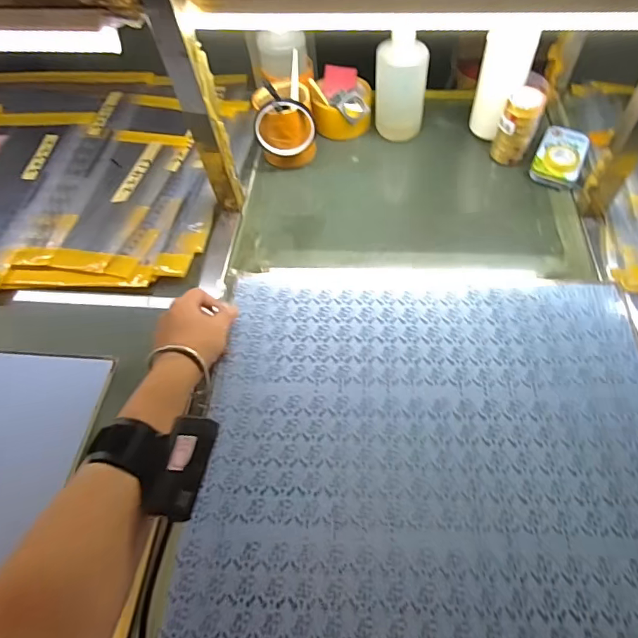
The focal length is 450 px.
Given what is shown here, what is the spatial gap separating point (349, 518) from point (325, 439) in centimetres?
7.4

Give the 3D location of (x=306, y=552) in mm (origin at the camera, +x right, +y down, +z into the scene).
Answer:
(-10, 204, 448)

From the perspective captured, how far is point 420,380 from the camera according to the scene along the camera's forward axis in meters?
0.51

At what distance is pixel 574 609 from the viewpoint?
41.2 cm

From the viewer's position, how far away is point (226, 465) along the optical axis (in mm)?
486

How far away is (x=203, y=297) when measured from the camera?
53.1cm

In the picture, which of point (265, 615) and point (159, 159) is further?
point (159, 159)

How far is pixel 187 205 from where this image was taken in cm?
64.6

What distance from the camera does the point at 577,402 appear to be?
1.587 feet

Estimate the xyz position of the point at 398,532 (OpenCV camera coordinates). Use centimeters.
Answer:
(7.4, 18.9, 44.7)

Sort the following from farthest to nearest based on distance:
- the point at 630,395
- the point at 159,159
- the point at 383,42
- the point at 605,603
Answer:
the point at 159,159 > the point at 383,42 > the point at 630,395 > the point at 605,603

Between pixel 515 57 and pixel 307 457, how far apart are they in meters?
0.57

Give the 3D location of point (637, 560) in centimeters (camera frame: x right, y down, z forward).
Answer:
(27.8, 20.6, 42.1)

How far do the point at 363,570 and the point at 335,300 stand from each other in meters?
0.27

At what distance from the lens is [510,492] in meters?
0.45

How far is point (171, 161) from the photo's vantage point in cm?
69.0

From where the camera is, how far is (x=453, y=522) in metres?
0.45

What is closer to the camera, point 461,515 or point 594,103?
point 461,515

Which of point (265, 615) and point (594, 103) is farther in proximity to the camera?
point (594, 103)

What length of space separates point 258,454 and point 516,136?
541mm

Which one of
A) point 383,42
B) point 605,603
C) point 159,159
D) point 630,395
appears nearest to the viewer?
point 605,603

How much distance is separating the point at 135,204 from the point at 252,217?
17.3 centimetres

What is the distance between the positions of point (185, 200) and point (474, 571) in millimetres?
556
